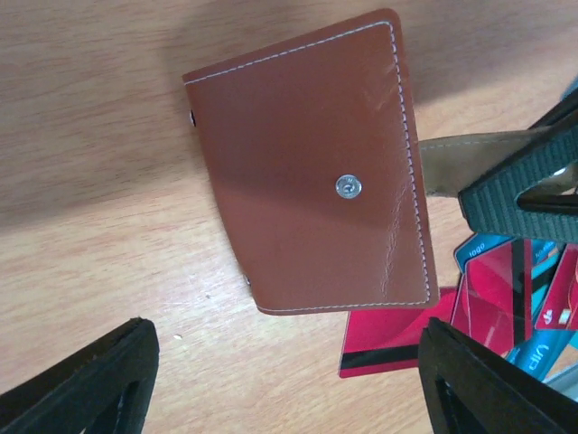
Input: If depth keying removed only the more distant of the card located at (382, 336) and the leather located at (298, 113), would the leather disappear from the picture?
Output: no
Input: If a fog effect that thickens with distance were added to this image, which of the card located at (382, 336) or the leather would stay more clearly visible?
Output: the leather
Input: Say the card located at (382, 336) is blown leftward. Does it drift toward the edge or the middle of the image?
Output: the middle
